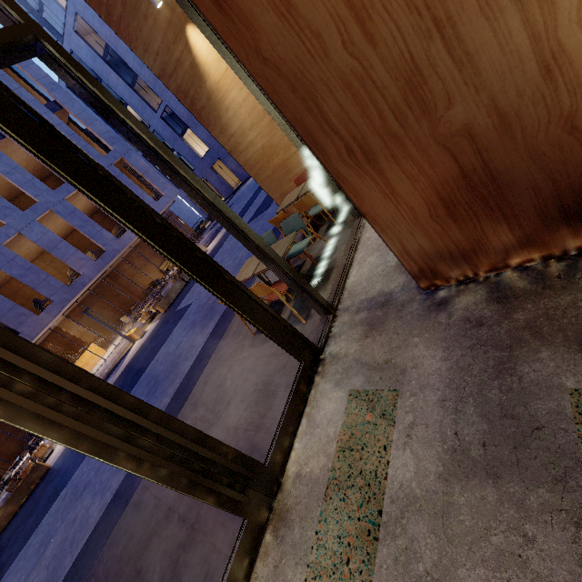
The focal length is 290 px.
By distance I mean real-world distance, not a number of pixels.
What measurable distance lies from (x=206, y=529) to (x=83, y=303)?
2435 centimetres

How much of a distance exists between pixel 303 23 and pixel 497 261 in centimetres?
210

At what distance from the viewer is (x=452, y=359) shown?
2.17 m

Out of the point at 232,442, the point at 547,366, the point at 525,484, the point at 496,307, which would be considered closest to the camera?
the point at 525,484

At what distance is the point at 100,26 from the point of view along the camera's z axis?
25969 mm

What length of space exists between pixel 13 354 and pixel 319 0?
2.49 meters

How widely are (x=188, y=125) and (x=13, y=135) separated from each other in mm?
34065

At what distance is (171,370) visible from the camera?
320 inches

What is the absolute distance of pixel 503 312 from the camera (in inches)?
83.7

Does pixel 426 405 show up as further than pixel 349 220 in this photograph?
No

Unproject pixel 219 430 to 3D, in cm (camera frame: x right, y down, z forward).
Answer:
(-92, 180, 375)

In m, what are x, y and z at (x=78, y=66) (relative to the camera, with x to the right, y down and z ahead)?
(-1.66, -1.75, 2.27)

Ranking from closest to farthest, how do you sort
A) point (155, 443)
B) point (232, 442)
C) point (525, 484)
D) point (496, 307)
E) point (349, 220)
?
point (525, 484), point (155, 443), point (496, 307), point (232, 442), point (349, 220)

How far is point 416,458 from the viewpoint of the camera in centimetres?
191

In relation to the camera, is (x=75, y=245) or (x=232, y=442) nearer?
(x=232, y=442)

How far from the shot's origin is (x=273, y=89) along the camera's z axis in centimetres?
190

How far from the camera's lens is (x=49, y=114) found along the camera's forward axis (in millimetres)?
17406

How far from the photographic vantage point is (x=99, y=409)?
1.86m

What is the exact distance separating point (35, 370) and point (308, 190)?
4.65m

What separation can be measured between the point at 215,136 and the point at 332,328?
5815mm

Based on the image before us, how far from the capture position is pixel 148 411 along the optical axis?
6.69ft

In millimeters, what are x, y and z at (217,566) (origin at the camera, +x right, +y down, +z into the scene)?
(-619, 2325, 2459)

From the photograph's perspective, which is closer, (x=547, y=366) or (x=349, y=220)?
(x=547, y=366)
